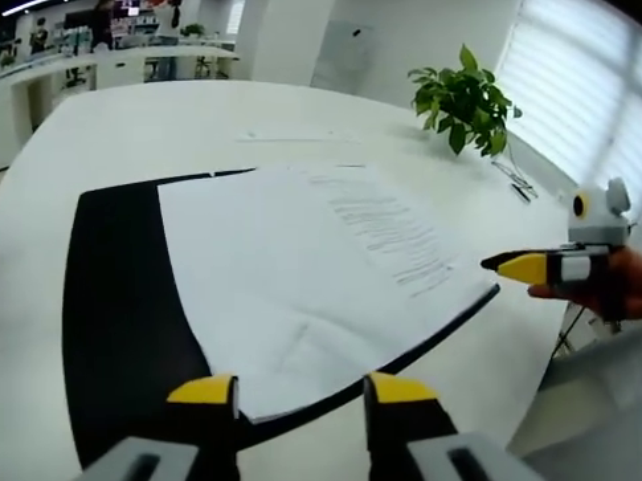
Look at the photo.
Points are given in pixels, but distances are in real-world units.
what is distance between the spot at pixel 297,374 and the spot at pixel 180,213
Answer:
about 208 mm
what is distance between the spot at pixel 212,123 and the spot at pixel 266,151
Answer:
about 160 mm
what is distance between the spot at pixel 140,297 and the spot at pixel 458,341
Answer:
about 304 mm
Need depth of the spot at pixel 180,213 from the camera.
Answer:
about 277 mm
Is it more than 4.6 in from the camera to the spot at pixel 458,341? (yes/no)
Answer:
yes
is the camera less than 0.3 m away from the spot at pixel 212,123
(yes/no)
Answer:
no
